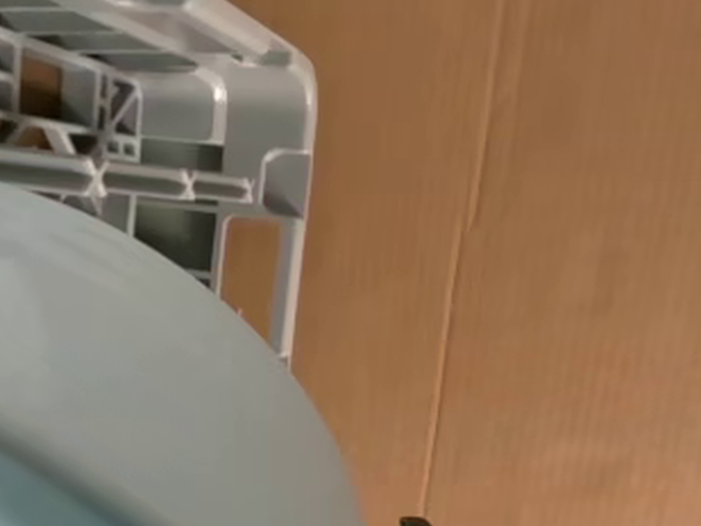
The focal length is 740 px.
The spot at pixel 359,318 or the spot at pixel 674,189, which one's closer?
Should be the spot at pixel 674,189.

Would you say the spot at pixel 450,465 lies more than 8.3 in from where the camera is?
yes

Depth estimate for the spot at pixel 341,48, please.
Its depth is about 15.4 in.

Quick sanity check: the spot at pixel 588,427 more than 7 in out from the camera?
yes

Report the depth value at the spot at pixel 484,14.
Its depth is about 14.5 in.

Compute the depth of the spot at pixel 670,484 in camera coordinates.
About 14.7 in.

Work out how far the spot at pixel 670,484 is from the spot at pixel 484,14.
I get 10.0 in.

